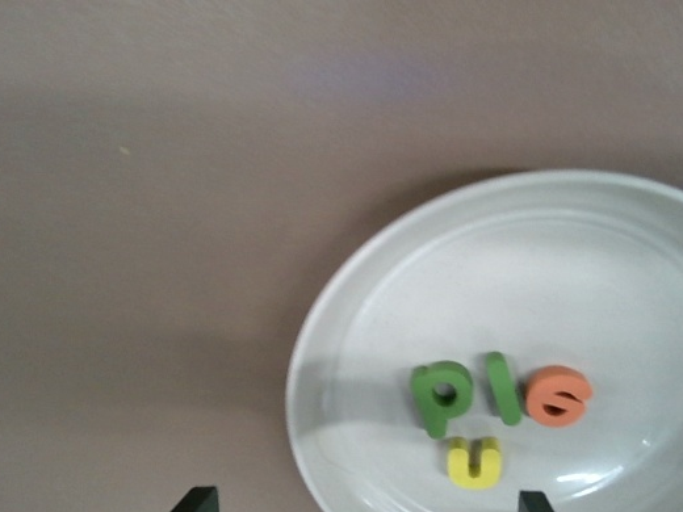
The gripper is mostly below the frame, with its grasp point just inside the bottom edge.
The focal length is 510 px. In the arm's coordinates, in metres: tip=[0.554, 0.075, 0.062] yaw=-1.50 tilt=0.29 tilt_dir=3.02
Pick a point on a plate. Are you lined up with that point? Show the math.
Plate: at (611, 276)
Spot straight below the gripper: (387, 401)
Error right in the picture ≈ 0.086 m
Error up in the picture ≈ 0.057 m
Picture right, in the arm's axes = (cos(yaw), sin(yaw)) = (cos(-1.50), sin(-1.50)) = (0.071, -0.997)
Picture up, in the arm's axes = (-sin(yaw), cos(yaw)) = (0.997, 0.071)
Move = error right · picture right + error up · picture up = 0.086 · (0.071, -0.997) + 0.057 · (0.997, 0.071) = (0.063, -0.082) m
New position = tip + move = (0.554, 0.075) + (0.063, -0.082) = (0.617, -0.007) m
Length of the move = √(0.063² + (-0.082)²) = 0.103 m
Lined up (within 0.02 m)? 0.103 ≥ 0.02, so no
